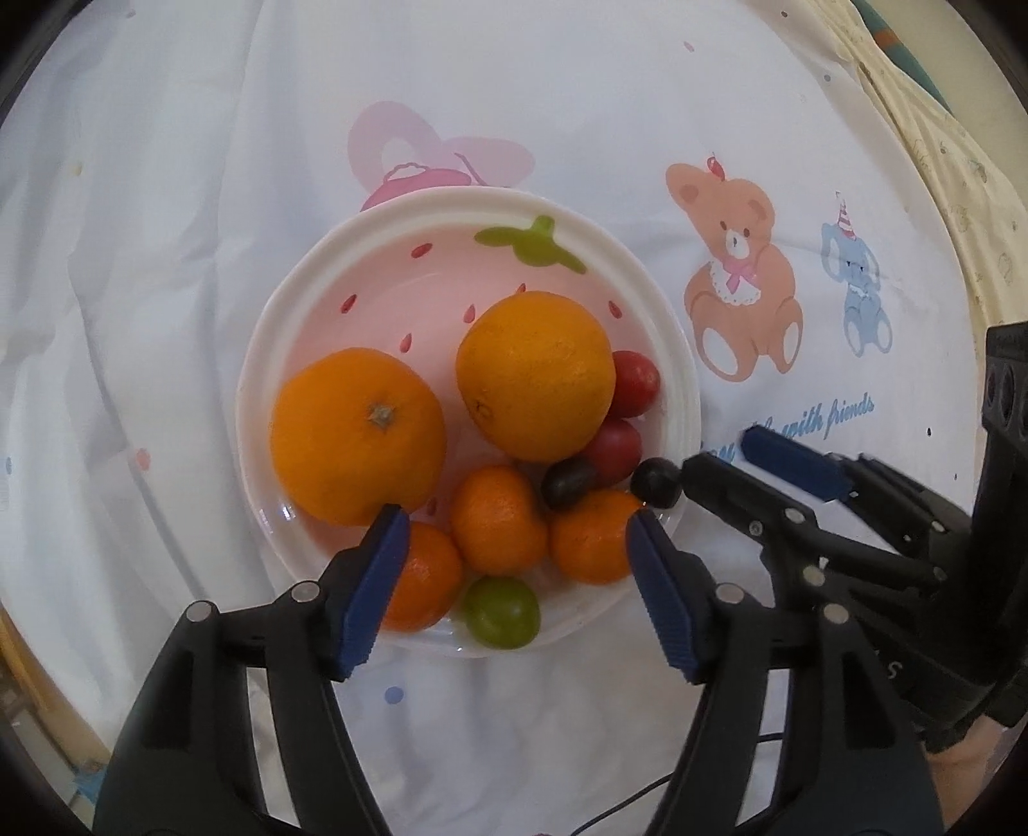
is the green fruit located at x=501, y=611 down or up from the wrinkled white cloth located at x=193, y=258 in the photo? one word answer down
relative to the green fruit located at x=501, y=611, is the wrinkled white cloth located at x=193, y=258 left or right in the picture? left
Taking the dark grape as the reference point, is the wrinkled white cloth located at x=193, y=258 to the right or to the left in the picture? left
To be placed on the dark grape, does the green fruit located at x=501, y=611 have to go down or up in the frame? up
